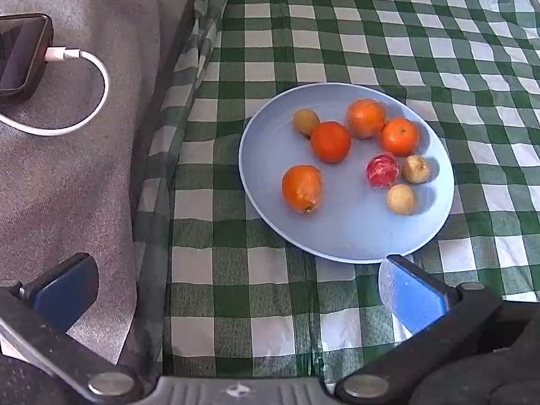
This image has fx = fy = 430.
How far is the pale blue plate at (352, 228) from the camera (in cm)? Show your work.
True span ≈ 19.2 cm
Edge pixels: (248, 124), (444, 222)
Apparent span = √((444 - 248)² + (222 - 124)²) = 219 px
Depth = focal length · true span / apparent span = 430 · 19.2 / 219 = 37.7 cm
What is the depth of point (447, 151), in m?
0.402
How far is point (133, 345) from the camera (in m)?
0.267
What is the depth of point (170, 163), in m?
0.365
